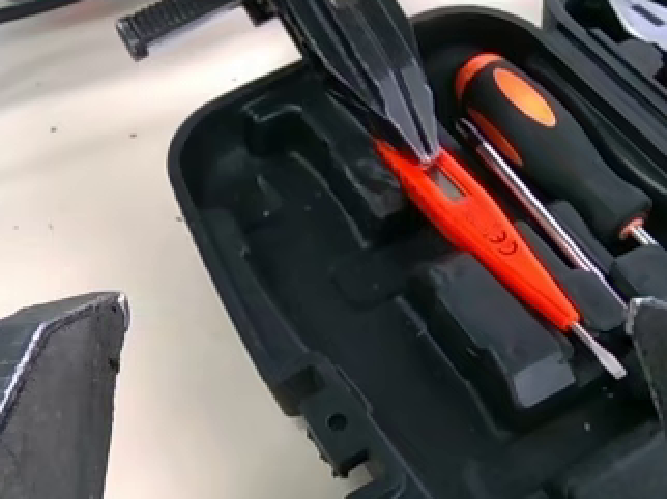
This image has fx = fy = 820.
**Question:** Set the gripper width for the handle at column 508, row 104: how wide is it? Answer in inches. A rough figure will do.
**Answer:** 1

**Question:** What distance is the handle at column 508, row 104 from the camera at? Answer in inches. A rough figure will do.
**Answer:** 11

